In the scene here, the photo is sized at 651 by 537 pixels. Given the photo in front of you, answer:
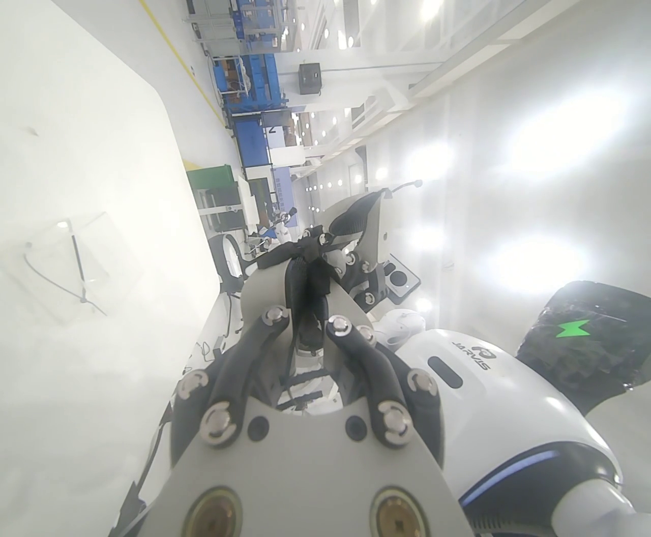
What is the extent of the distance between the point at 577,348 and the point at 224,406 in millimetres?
624

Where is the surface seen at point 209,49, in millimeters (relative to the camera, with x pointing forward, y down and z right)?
(4099, -3926, -1876)

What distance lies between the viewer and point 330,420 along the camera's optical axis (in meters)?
0.063

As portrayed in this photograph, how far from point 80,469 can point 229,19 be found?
18.911 feet

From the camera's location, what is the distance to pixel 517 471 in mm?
282

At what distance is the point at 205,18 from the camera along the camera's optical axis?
372.9 cm

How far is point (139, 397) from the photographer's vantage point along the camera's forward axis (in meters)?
0.329

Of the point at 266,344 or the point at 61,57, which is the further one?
the point at 61,57

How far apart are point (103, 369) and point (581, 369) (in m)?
0.741

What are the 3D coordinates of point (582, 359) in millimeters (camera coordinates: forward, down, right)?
(403, 165, 478)

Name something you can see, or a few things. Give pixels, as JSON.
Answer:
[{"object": "clear flat tray", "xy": [114, 238]}]

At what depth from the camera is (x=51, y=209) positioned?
0.833 feet

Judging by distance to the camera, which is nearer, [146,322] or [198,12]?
[146,322]

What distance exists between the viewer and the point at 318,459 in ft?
0.182

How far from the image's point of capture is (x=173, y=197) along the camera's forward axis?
569mm

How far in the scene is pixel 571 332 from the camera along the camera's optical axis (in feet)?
1.416

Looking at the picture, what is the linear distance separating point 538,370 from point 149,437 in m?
0.694

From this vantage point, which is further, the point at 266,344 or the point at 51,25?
the point at 51,25
